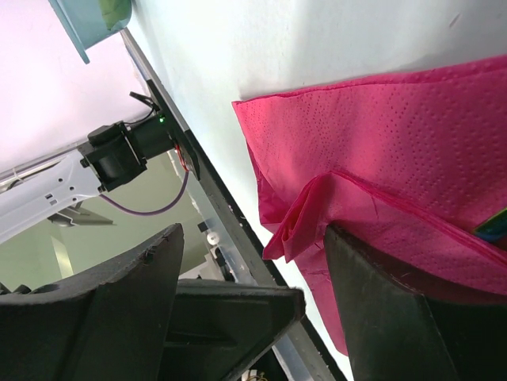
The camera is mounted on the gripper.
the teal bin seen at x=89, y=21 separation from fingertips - 345 mm
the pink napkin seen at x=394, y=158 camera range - 89 mm
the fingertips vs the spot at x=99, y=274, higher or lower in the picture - higher
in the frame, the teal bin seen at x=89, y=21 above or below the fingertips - above
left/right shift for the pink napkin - 41 mm to the right
